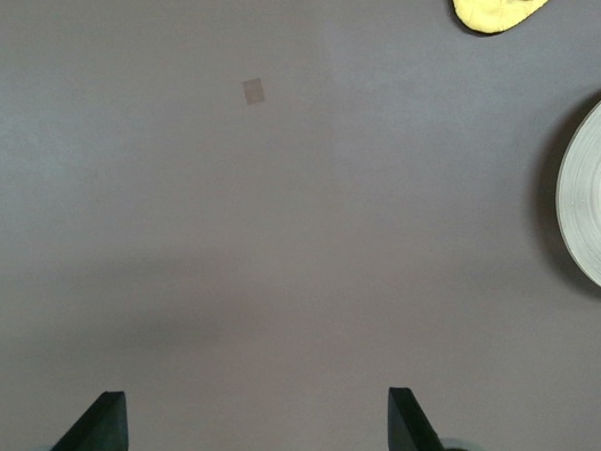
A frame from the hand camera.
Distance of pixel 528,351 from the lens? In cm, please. 61.9
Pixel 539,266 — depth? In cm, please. 60.4
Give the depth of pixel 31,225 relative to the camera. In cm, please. 58.4
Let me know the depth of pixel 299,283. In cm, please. 59.9
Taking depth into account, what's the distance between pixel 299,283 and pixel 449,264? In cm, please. 20.5
